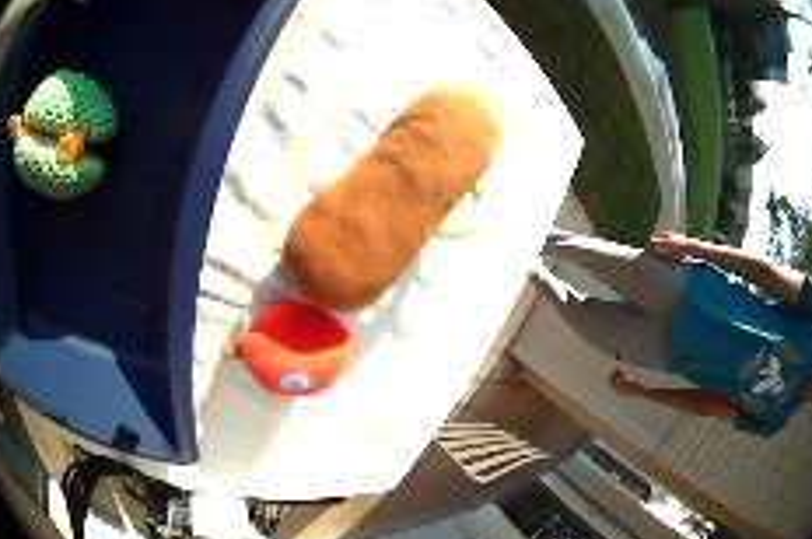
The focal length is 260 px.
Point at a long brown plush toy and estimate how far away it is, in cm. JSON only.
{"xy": [393, 197], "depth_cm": 16.2}
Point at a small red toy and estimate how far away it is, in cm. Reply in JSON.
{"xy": [299, 344], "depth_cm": 17.7}
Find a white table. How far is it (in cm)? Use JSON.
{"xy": [446, 348], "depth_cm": 33.3}
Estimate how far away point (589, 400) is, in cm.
124.0
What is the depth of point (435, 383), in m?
0.344
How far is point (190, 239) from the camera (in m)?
0.095
